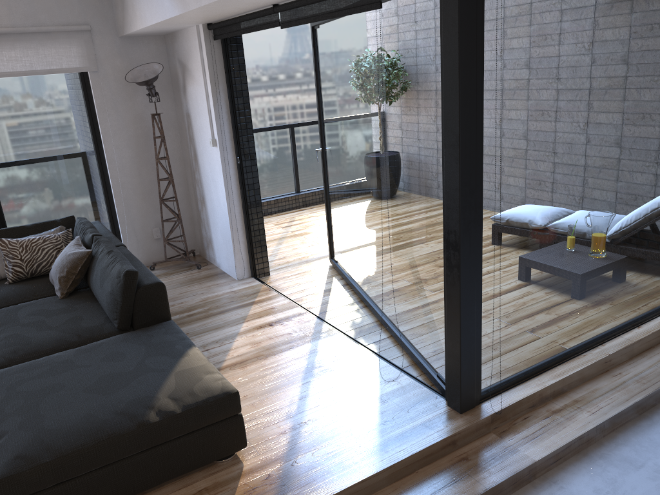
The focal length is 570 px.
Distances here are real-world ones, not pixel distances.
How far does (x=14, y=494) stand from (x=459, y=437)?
6.21 feet

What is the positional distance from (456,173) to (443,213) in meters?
0.23

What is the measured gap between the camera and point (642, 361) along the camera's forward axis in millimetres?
3361

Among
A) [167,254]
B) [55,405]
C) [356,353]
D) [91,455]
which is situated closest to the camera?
[91,455]

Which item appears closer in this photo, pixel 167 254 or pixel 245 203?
pixel 245 203

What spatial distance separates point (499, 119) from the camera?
2.56 metres

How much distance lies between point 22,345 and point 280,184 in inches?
177

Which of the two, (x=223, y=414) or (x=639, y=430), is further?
(x=639, y=430)

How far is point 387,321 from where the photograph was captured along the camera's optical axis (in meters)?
3.84

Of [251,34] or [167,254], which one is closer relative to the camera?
[167,254]

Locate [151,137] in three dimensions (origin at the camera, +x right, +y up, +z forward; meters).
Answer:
(-1.63, 1.08, 5.22)

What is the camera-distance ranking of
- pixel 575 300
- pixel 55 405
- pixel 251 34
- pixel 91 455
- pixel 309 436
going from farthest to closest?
pixel 251 34
pixel 575 300
pixel 309 436
pixel 55 405
pixel 91 455

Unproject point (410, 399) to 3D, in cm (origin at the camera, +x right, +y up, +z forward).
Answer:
(42, -75, 299)

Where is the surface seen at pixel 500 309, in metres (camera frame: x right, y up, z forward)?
(0.86, -0.27, 2.87)

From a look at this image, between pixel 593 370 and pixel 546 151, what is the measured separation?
4.28 ft

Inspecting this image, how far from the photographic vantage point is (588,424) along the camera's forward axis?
9.33ft

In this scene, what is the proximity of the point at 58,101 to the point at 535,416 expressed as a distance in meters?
4.40

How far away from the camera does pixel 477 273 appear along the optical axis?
8.76 ft

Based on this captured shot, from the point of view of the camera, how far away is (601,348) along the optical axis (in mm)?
3342

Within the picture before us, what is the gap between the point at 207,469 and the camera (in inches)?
102

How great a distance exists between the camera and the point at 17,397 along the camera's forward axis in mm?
2595

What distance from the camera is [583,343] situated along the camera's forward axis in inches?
131

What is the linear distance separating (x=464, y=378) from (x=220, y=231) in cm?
284
